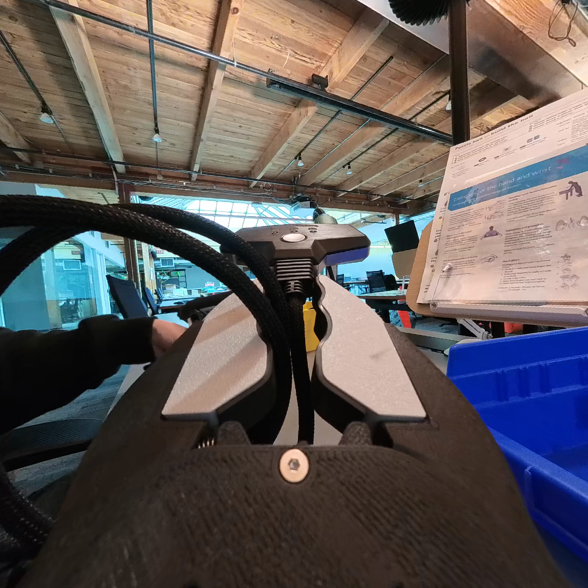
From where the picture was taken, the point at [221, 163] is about 192.6 in away.
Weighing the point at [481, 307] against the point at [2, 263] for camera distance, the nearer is the point at [2, 263].
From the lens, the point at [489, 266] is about 16.8 in away.
